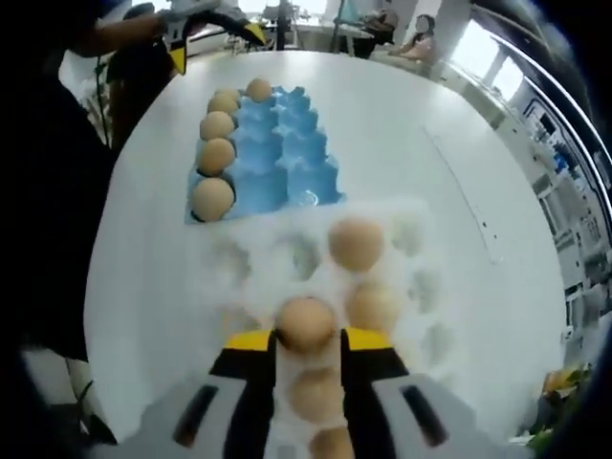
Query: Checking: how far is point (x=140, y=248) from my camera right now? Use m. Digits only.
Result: 0.16
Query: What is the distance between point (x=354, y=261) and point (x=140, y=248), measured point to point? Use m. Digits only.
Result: 0.21
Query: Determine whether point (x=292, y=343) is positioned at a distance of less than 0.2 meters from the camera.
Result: yes
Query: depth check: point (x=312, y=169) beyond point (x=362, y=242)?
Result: yes
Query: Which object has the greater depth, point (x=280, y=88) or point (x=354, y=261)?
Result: point (x=280, y=88)
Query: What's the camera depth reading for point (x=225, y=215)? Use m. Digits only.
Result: 0.15
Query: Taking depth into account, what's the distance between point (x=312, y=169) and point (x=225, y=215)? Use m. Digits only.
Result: 0.09
